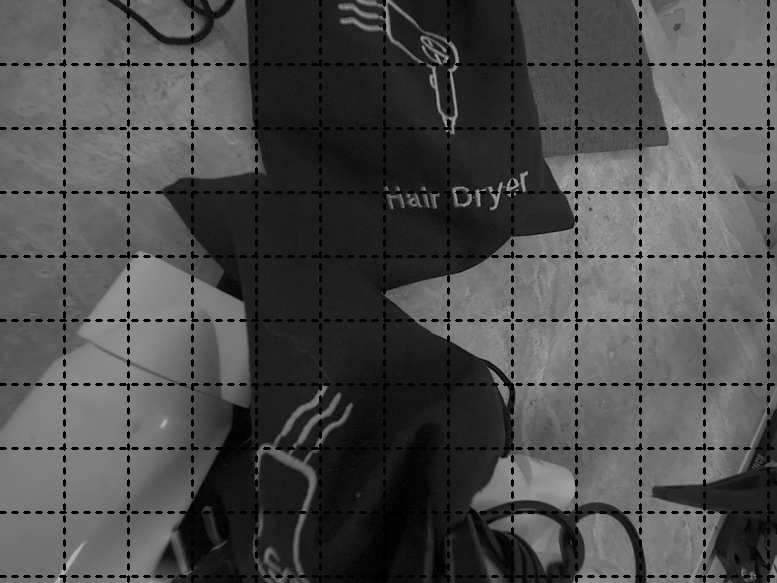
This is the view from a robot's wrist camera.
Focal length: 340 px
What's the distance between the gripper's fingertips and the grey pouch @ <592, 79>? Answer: 14.6 in
